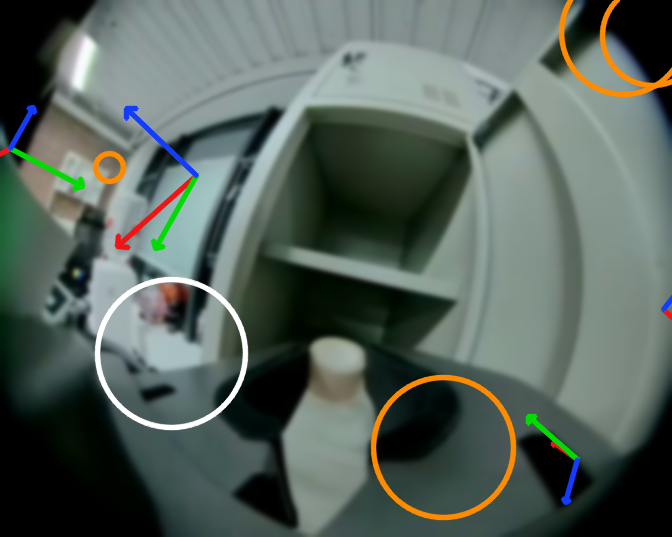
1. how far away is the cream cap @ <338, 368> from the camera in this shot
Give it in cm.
about 9 centimetres
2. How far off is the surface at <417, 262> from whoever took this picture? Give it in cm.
about 36 centimetres
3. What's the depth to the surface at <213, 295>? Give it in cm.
about 15 centimetres
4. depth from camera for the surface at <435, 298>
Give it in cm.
about 23 centimetres
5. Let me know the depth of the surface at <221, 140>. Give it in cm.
about 126 centimetres
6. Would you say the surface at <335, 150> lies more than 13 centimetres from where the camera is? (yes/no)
yes
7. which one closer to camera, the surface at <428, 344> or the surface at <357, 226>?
the surface at <428, 344>
